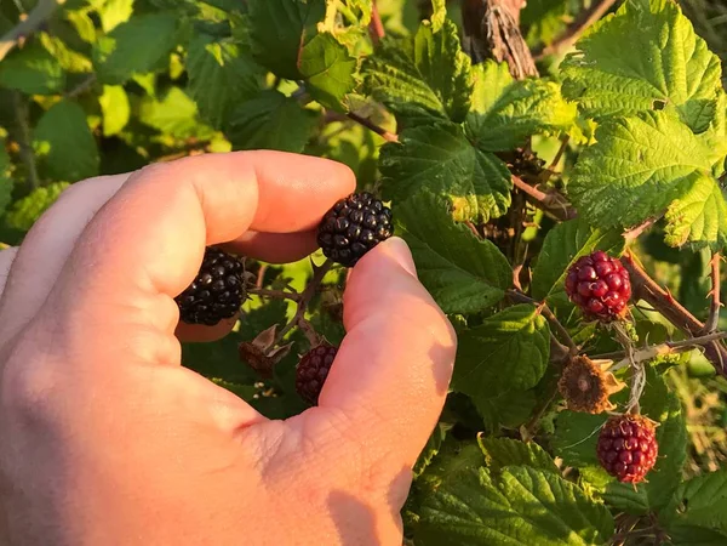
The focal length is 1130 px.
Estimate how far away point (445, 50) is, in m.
0.318
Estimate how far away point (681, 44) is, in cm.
30.2
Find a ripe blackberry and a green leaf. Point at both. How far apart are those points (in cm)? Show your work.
Ripe blackberry: at (213, 290), depth ≈ 28.0 cm
Green leaf: at (446, 171), depth ≈ 31.7 cm
Difference in the image plane ≈ 6.9 cm
Depth difference = 31.7 − 28.0 = 3.7 cm
Straight-line distance = √(difference in the image plane² + depth difference²) = √(6.9² + 3.7²) = 7.8 cm
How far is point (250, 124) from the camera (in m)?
0.338
